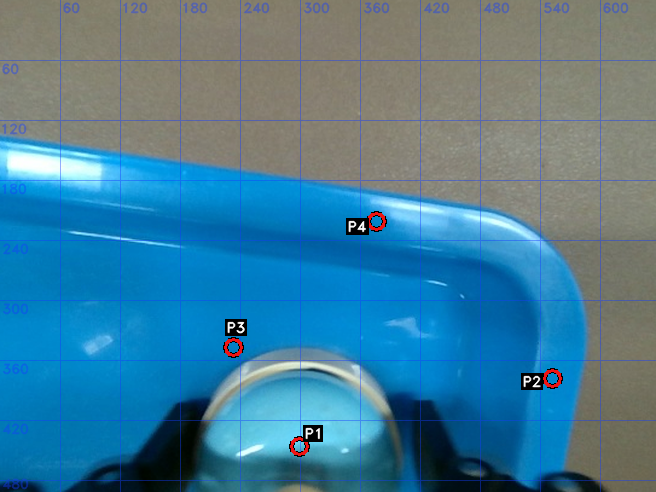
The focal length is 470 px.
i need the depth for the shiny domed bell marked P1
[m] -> Approximately 0.123 m.
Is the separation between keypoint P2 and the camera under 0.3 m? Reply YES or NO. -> YES.
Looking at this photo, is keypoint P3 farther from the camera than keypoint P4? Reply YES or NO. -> YES.
